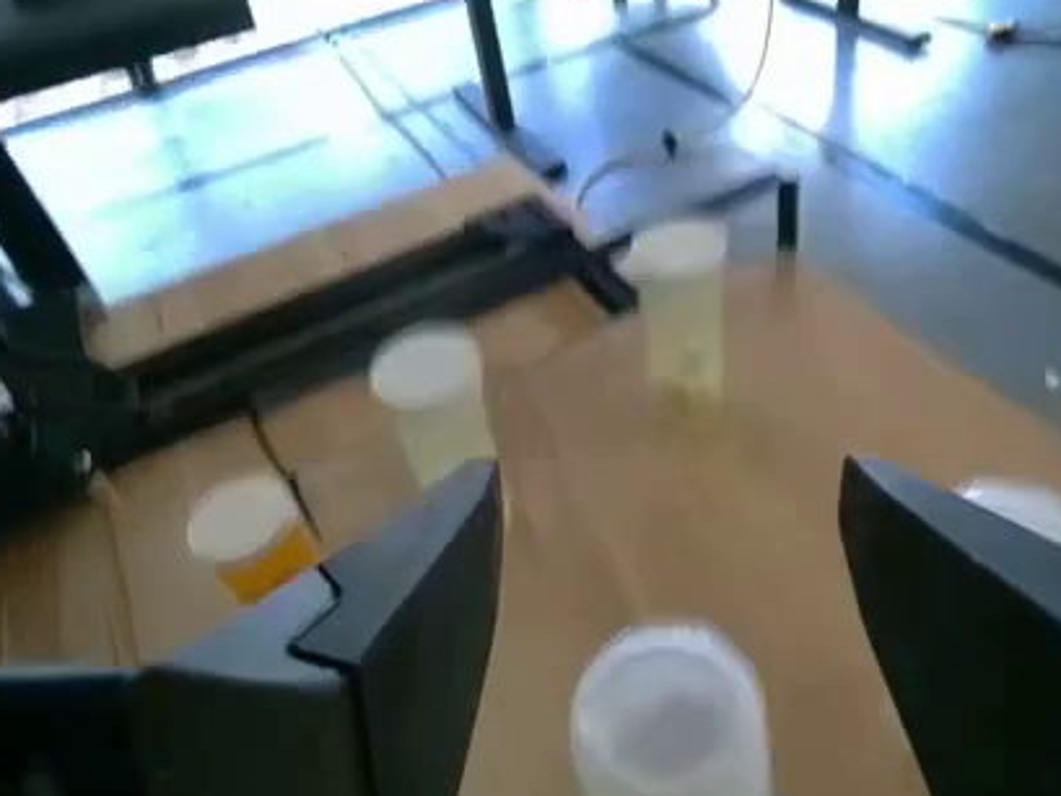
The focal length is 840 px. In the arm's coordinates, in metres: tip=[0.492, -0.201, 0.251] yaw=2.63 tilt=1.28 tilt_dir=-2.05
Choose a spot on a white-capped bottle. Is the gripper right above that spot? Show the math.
White-capped bottle: pixel (665, 709)
Going straight down, the gripper lands at: (702, 684)
Offset right in the picture ≈ -0.007 m
Offset up in the picture ≈ -0.003 m
Picture right, in the arm's axes = (cos(yaw), sin(yaw)) = (cos(2.63), sin(2.63)) = (-0.872, 0.490)
Picture up, in the arm's axes = (-sin(yaw), cos(yaw)) = (-0.490, -0.872)
Move = offset right × picture right + offset up × picture up = -0.007 × (-0.872, 0.490) + (-0.003) × (-0.490, -0.872) = (0.008, -0.001) m
Target = tip + move = (0.492, -0.201) + (0.008, -0.001) = (0.500, -0.202) m
Length of the move = √(0.008² + (-0.001)²) = 0.008 m
Lined up (within 0.02 m)? 0.008 < 0.02, so yes
